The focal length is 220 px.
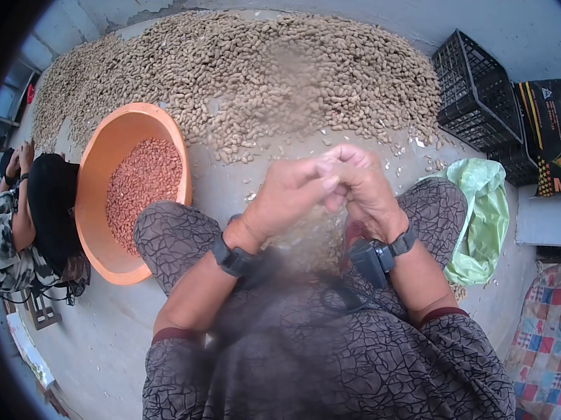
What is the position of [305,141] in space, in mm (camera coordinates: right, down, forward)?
(78, -218, 658)

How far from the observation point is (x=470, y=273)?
0.426 metres

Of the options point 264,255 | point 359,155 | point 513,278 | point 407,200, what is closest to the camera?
point 359,155

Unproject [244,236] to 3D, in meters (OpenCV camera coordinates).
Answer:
(-0.039, 0.028, 0.228)

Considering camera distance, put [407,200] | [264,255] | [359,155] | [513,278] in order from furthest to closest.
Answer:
1. [513,278]
2. [407,200]
3. [264,255]
4. [359,155]

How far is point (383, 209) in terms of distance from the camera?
0.739ft

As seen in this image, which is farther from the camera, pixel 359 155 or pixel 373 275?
pixel 373 275

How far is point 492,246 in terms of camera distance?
440mm

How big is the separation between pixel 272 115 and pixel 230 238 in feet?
1.722

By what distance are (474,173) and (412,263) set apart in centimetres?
43.6

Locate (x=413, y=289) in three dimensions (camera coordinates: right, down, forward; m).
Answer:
(0.188, 0.115, 0.252)

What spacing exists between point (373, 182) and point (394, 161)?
54.3 centimetres

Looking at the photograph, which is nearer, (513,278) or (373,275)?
(373,275)

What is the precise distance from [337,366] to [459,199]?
303 millimetres

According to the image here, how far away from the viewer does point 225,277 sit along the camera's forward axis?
0.237 meters

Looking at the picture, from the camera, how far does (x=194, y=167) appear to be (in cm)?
65.4

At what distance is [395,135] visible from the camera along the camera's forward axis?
658 mm

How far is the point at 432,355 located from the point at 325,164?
0.864 feet

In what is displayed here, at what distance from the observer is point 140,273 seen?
0.424 m

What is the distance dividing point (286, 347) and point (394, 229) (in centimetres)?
19.9

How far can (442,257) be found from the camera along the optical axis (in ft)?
0.913

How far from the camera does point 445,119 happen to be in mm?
594
